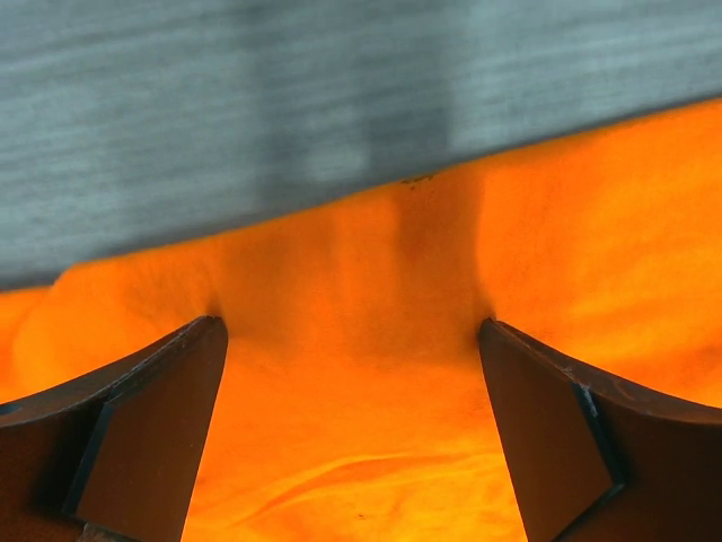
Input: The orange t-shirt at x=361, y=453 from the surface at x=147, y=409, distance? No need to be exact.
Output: Roughly 93 mm
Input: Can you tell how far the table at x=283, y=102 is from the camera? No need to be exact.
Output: Roughly 133 mm
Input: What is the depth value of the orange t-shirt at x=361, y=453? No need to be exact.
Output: Roughly 166 mm
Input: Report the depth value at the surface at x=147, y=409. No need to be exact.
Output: Roughly 94 mm
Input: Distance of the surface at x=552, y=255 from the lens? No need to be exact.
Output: Roughly 139 mm
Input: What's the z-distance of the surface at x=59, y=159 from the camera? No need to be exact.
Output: Roughly 143 mm
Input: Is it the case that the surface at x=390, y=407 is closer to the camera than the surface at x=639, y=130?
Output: No
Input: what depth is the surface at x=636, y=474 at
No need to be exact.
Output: Roughly 67 mm
